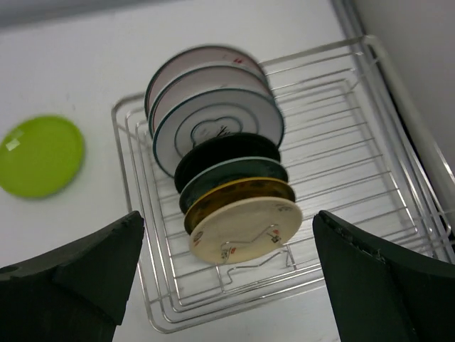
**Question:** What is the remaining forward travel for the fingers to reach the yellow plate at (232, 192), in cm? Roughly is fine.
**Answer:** 11 cm

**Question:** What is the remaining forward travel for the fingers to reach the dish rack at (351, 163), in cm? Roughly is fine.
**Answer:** 23 cm

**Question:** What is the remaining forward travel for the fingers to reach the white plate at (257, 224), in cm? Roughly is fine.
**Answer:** 10 cm

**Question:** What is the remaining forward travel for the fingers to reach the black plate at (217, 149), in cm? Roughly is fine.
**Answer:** 16 cm

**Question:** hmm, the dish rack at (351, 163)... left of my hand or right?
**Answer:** right

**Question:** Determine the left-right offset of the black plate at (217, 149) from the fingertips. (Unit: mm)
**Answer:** 13 mm left

